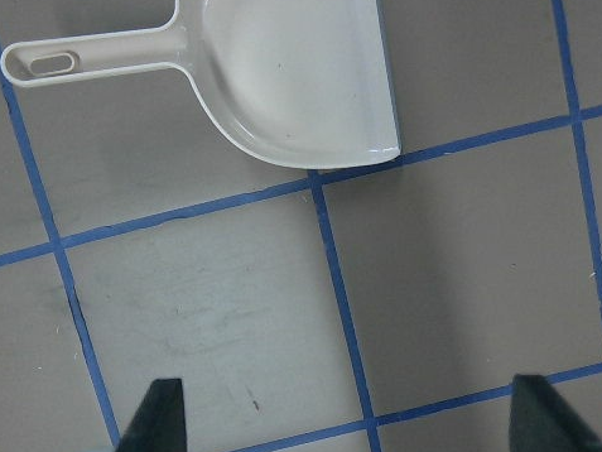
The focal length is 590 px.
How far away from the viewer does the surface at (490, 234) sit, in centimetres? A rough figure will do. About 54 centimetres
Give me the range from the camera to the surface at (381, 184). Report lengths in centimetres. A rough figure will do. About 53 centimetres
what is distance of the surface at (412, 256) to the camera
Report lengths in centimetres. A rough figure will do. About 54 centimetres
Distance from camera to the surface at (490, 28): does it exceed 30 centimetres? Yes
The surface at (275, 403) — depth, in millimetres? About 554 millimetres
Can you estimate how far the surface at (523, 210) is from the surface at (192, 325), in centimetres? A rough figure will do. About 32 centimetres
